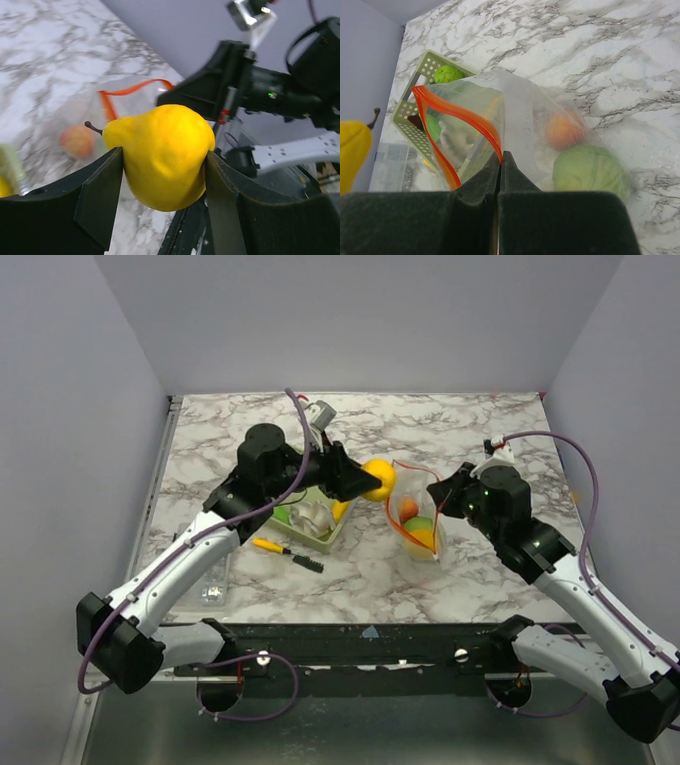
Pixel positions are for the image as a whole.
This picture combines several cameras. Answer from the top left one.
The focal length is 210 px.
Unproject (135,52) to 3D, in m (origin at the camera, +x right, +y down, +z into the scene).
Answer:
(-0.119, -0.253, 0.679)

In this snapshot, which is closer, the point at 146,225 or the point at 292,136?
the point at 146,225

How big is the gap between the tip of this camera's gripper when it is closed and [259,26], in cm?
19.9

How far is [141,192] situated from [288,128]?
2.602 ft

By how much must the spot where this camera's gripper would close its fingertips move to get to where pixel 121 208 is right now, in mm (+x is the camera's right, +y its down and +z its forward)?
(-98, 144, 283)

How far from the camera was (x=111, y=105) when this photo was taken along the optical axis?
8.62 inches

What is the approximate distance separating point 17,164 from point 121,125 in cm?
24.9

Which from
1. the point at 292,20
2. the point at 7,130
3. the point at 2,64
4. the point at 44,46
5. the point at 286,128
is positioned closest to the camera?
the point at 7,130

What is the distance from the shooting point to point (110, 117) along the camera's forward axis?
0.220 m

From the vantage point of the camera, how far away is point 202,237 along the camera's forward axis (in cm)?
50.1

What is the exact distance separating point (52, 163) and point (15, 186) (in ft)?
0.322

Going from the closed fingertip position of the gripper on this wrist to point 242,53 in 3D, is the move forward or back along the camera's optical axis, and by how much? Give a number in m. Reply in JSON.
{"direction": "forward", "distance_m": 0.087}

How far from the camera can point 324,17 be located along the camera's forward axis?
21.41 inches

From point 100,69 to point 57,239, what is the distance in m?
0.563

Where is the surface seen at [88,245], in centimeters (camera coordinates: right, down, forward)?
(-3.4, 4.8, 8.6)

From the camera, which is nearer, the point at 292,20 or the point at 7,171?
the point at 7,171

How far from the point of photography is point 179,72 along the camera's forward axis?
2.593 ft

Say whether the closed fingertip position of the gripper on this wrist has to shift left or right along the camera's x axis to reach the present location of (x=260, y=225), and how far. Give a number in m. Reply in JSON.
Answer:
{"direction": "right", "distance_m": 0.030}

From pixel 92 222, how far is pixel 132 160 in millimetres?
49

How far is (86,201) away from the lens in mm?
81

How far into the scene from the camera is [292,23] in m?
0.572

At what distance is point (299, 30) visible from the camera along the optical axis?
0.578 metres

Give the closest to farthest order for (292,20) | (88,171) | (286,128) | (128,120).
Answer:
1. (88,171)
2. (128,120)
3. (292,20)
4. (286,128)

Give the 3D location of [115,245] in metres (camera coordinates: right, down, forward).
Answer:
(-0.107, 0.220, 0.394)

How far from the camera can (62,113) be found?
45.5cm

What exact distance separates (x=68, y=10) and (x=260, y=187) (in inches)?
28.53

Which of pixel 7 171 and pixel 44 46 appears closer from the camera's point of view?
pixel 7 171
